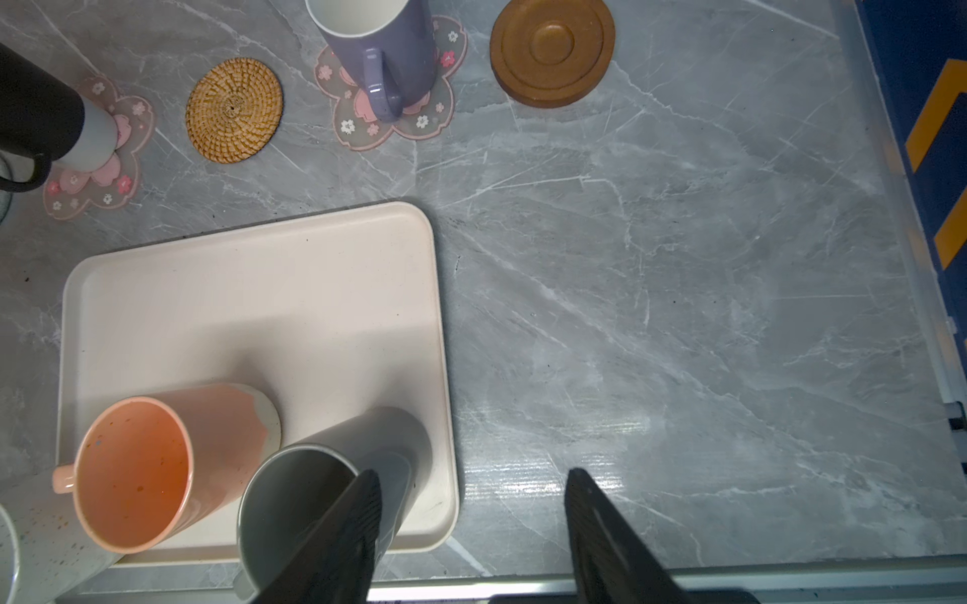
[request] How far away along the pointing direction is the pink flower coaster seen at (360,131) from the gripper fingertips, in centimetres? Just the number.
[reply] 29.8
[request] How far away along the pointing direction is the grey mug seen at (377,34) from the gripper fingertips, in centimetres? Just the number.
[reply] 22.9
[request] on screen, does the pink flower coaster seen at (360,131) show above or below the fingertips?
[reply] above
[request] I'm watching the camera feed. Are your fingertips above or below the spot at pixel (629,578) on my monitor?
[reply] above
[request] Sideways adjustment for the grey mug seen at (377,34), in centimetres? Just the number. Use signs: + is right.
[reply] -6.2
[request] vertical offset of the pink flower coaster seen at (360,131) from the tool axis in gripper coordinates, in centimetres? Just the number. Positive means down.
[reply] -7.0
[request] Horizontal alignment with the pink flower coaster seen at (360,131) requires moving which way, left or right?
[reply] left
